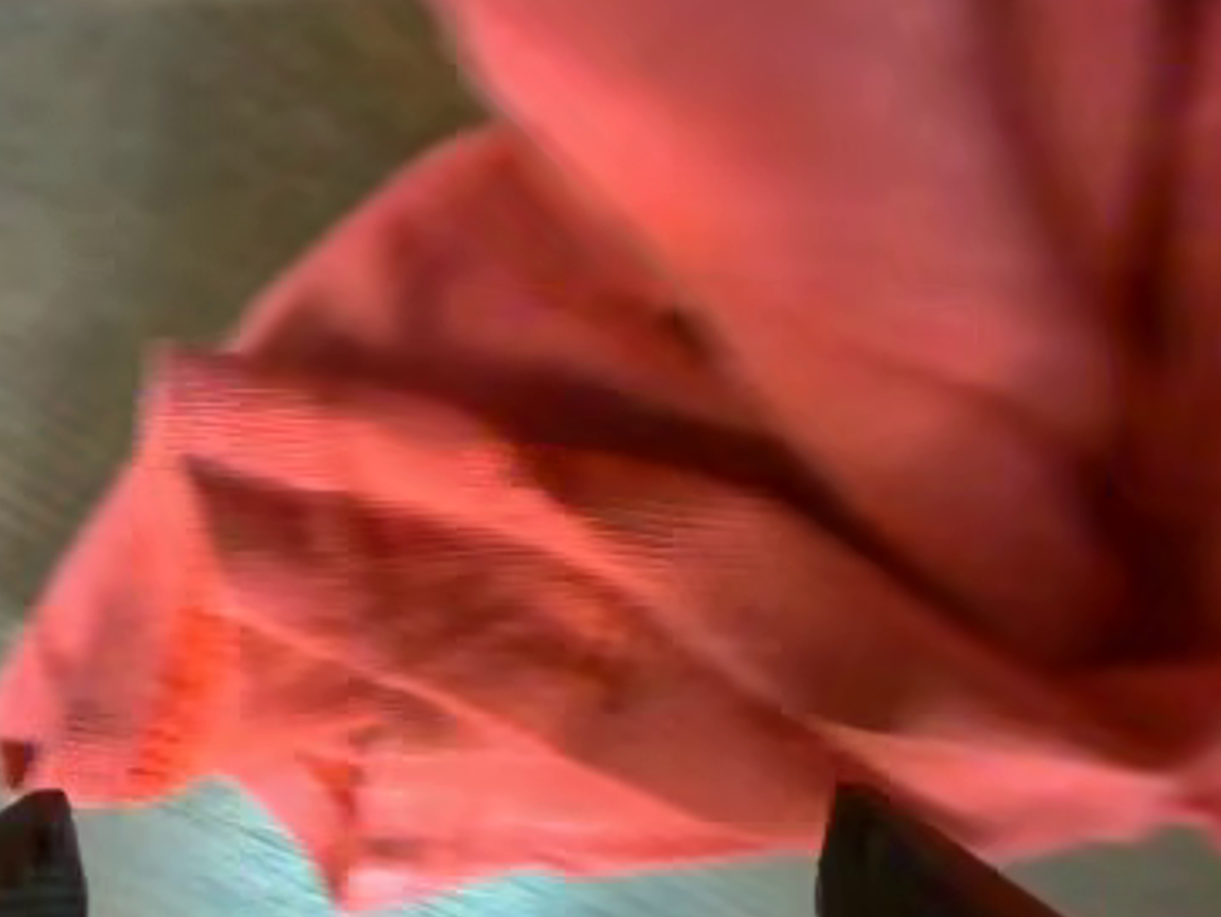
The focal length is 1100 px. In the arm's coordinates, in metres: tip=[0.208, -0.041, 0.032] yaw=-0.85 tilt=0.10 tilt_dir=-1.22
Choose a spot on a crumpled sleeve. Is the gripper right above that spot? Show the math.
Crumpled sleeve: at (394, 627)
Where the gripper would land: (417, 556)
Gap right in the picture ≈ -0.004 m
Gap up in the picture ≈ 0.017 m (as if seen from straight overhead; perspective puts the point's pixel below the landing spot)
Picture right, in the arm's axes = (cos(yaw), sin(yaw)) = (cos(-0.85), sin(-0.85)) = (0.660, -0.751)
Picture up, in the arm's axes = (-sin(yaw), cos(yaw)) = (0.751, 0.660)
Move = gap right · picture right + gap up · picture up = -0.004 · (0.660, -0.751) + 0.017 · (0.751, 0.660) = (0.010, 0.014) m
New position = tip + move = (0.208, -0.041) + (0.010, 0.014) = (0.218, -0.027) m
Length of the move = √(0.010² + 0.014²) = 0.017 m
Lined up (within 0.02 m)? 0.017 < 0.02, so yes
